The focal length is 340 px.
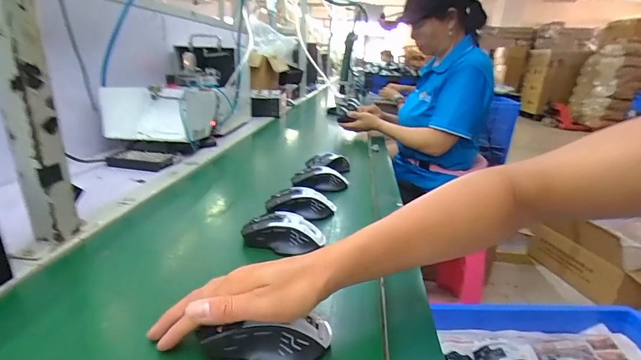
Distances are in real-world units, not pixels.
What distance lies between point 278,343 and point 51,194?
1.179ft

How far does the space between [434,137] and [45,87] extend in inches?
35.66

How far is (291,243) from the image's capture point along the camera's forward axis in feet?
1.51

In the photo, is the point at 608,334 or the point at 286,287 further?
the point at 608,334

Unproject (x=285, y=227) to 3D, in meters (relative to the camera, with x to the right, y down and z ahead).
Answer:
(-0.046, 0.064, 0.460)

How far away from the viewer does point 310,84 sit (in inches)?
103.84

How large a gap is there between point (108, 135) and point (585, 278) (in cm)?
207.3

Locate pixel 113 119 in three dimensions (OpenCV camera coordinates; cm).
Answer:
(-53.6, -15.7, 88.7)

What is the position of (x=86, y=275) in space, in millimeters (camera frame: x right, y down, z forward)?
(-306, 124, 449)

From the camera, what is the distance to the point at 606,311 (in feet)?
2.87

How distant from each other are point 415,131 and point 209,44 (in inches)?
29.43

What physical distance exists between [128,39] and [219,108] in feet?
1.20

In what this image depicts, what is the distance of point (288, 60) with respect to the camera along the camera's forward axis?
223.8 cm

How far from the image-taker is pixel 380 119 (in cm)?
114.3

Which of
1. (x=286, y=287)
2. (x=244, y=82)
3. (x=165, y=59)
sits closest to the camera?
(x=286, y=287)

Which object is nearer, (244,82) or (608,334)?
(608,334)

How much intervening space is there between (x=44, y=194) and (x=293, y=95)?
6.110 ft

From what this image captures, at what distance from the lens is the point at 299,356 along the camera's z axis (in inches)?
11.26

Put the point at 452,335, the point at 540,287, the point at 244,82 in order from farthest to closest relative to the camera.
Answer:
the point at 540,287 → the point at 244,82 → the point at 452,335

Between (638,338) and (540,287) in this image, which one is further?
(540,287)

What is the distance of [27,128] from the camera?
0.40 m

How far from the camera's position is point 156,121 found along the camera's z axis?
0.95 m

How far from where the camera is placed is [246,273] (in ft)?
0.97
